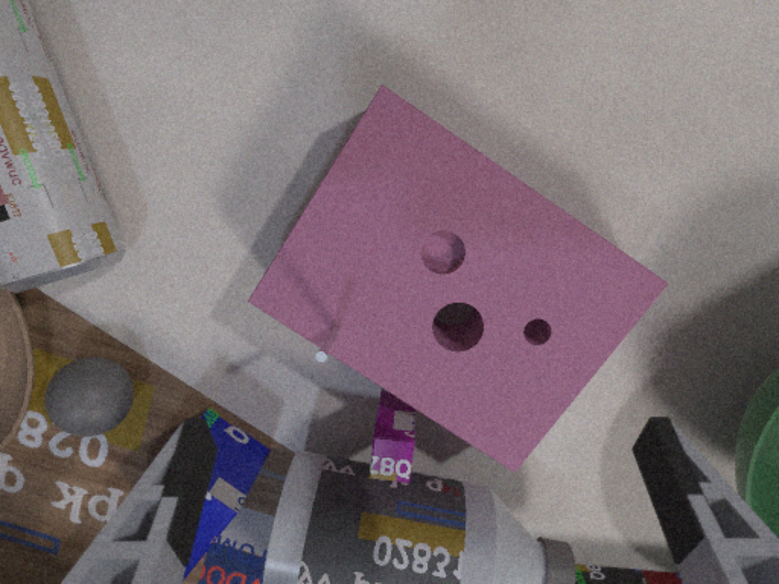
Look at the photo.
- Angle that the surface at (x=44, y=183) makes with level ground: 45°
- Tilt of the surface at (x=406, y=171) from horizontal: 0°
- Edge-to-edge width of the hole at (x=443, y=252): 0.7 inches
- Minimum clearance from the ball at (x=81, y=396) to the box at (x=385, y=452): 5.0 inches
